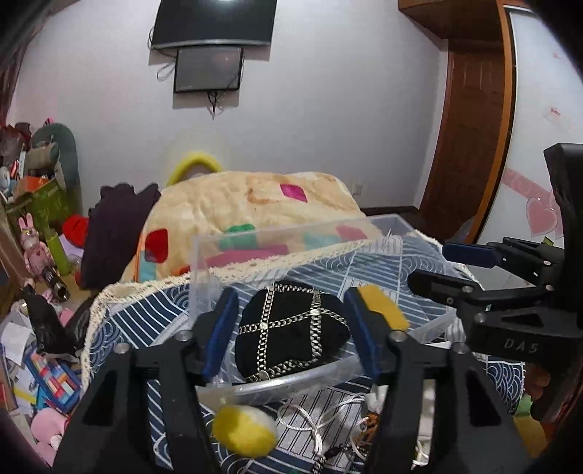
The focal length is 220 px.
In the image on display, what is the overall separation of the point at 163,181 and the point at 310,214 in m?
1.15

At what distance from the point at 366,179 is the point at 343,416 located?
192.0cm

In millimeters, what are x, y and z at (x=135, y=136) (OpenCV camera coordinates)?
(-986, -625, 1048)

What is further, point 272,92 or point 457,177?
point 457,177

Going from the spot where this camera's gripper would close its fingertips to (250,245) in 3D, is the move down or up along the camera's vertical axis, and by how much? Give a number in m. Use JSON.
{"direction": "up", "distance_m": 0.025}

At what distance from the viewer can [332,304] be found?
20.6cm

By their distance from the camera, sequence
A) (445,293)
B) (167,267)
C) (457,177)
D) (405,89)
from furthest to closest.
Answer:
(457,177) → (405,89) → (167,267) → (445,293)

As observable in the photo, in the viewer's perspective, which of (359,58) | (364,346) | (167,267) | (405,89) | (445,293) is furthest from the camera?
(405,89)

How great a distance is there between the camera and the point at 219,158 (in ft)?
4.43

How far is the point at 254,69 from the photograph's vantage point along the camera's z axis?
110.2 cm

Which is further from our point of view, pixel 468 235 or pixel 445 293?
pixel 468 235

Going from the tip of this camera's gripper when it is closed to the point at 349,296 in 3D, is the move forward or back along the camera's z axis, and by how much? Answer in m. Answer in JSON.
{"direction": "back", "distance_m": 0.019}

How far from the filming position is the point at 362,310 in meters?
0.10

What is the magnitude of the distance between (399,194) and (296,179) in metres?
1.68

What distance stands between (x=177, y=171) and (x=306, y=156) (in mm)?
903

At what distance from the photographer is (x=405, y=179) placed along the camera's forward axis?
2.01 meters

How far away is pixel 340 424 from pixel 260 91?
152.8 centimetres

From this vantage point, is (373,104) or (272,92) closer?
(272,92)

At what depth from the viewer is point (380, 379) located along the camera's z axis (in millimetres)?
64

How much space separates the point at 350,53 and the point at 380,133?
72.5 cm

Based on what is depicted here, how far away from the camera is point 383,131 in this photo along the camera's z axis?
1635 millimetres

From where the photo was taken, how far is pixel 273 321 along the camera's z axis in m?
0.19

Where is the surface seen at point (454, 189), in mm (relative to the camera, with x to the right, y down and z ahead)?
(1534, -434, 1676)

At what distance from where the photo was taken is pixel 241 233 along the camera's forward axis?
23.3 centimetres

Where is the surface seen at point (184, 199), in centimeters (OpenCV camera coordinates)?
(-32.4, -10.8, 61.5)

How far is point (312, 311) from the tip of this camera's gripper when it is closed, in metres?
0.07

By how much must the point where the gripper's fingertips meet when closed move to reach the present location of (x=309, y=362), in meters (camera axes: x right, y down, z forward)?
(0.013, 0.060, 0.018)
